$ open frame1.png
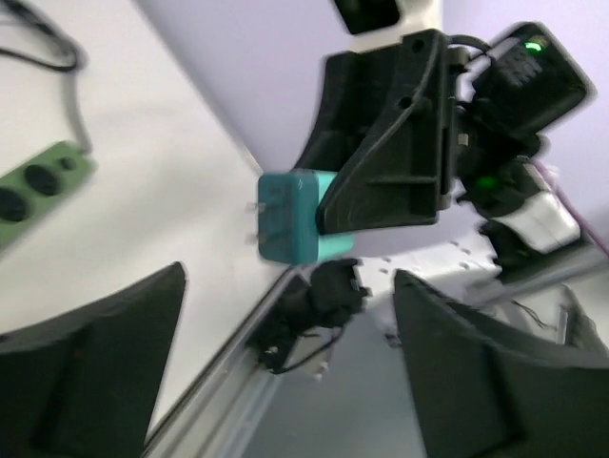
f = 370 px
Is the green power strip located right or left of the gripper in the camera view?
left
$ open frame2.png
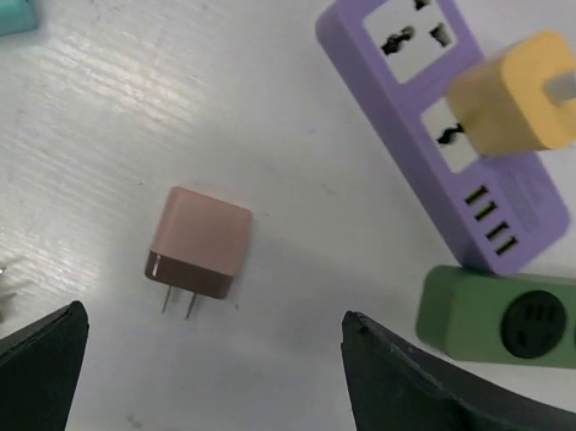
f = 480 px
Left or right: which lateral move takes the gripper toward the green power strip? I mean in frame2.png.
right
